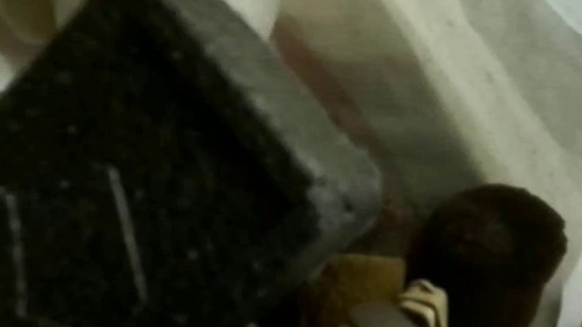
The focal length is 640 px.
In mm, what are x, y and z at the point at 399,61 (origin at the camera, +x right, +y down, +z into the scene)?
(25, -23, 146)

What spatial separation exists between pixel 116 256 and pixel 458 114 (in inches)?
3.52

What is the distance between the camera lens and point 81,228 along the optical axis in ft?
0.286

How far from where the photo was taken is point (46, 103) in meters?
0.090

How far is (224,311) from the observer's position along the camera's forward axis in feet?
0.271

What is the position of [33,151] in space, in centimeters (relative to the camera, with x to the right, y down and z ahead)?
(-3.2, -0.1, 9.0)

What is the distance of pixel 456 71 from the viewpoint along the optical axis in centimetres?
14.7

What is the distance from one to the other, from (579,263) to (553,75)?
48mm

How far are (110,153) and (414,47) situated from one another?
0.081 meters

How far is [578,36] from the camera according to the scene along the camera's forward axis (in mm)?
149

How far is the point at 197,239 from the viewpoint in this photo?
84 millimetres

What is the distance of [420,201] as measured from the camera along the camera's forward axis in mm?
152

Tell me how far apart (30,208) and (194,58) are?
0.029 meters

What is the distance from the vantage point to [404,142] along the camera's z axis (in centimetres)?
15.1

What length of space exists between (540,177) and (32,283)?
0.370ft

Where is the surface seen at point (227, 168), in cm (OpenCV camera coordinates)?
(-0.8, 0.1, 8.3)

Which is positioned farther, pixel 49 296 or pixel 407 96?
pixel 407 96

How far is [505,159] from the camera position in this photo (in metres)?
0.148

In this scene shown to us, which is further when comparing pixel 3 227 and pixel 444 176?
pixel 444 176

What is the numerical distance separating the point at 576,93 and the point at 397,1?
50 millimetres

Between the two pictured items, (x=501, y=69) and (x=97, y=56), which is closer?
(x=97, y=56)
